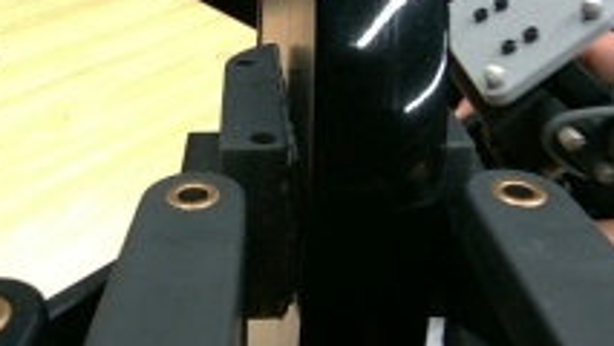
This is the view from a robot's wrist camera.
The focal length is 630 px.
Query: What's the z-distance of the spot at pixel [491, 56] from the camera? Reply in plain English.
Result: The depth of the spot at pixel [491, 56] is 185 millimetres.
Query: Straight-line distance, the spot at pixel [33, 99] to the spot at pixel [217, 223]? Reply in plain English.
Result: A string stretched from the spot at pixel [33, 99] to the spot at pixel [217, 223] would measure 394 millimetres.
Query: Say the depth of the spot at pixel [217, 223]. Reply in plain English.
Result: The estimated depth of the spot at pixel [217, 223] from the camera is 71 millimetres.
Query: Tell me the distance from the viewpoint to the spot at pixel [387, 76]. Reply in plain English.
Result: From the lens, the spot at pixel [387, 76] is about 72 millimetres away.
Query: Do you think the spot at pixel [471, 82] or the spot at pixel [387, 122] is closer to the camera? Reply in plain English.
Result: Looking at the spot at pixel [471, 82] and the spot at pixel [387, 122], the camera sits closer to the spot at pixel [387, 122].
Query: what depth is the spot at pixel [381, 304] at
Reply in plain English.
Result: Seen from the camera, the spot at pixel [381, 304] lies at a depth of 81 millimetres.
Query: How far away from the viewer does the spot at pixel [33, 99] sit? Reply in plain English.
Result: From the look of it, the spot at pixel [33, 99] is 418 millimetres from the camera.
